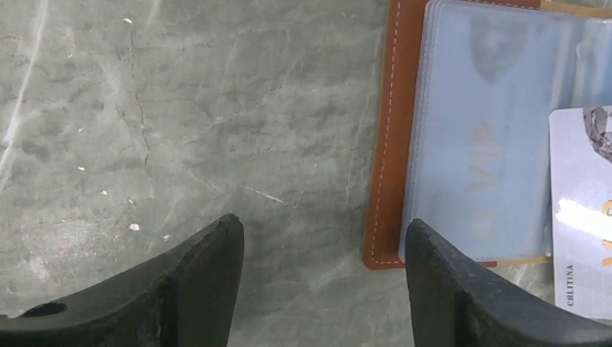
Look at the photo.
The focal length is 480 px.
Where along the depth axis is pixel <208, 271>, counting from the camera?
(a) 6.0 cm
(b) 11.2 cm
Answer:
(b)
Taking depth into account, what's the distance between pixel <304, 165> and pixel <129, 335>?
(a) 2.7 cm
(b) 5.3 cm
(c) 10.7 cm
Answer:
(c)
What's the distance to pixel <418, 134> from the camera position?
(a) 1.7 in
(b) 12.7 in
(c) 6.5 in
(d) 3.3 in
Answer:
(c)
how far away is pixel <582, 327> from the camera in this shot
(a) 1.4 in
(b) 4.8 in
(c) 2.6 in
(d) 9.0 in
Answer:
(c)
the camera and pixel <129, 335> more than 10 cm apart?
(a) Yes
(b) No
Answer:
(b)
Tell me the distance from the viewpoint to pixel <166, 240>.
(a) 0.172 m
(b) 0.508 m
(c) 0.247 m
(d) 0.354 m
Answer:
(a)
